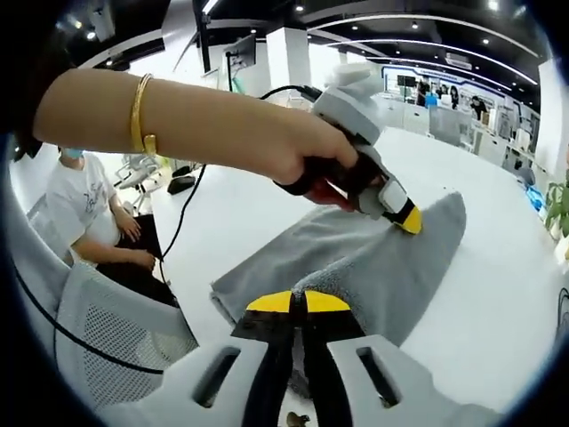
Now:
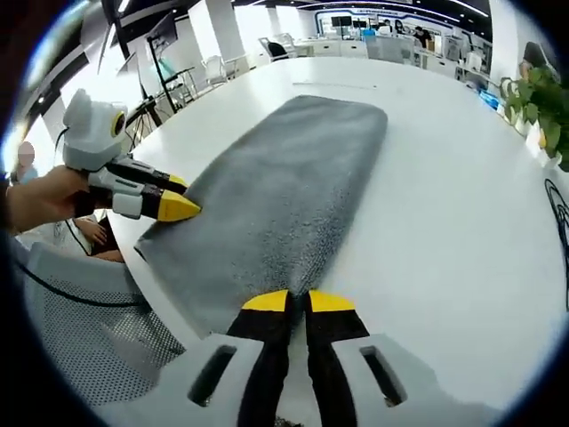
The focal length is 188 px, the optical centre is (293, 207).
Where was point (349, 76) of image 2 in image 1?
[423, 168]
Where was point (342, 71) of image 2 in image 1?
[416, 157]
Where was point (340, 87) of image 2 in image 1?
[417, 184]
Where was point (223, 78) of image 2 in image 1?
hidden
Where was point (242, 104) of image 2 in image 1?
hidden
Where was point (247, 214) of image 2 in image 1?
hidden
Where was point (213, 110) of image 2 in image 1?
hidden
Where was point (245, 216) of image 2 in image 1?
hidden
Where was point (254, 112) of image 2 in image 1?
hidden
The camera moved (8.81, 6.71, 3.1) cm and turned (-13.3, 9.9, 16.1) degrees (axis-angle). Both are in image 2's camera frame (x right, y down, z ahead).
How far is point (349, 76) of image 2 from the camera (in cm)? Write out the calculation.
In image 1: (423, 168)
Lens distortion: too large to triangulate
Estimated depth: about 45.3 cm
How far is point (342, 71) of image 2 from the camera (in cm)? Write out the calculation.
In image 1: (416, 157)
Lens distortion: too large to triangulate
Estimated depth: about 50.6 cm
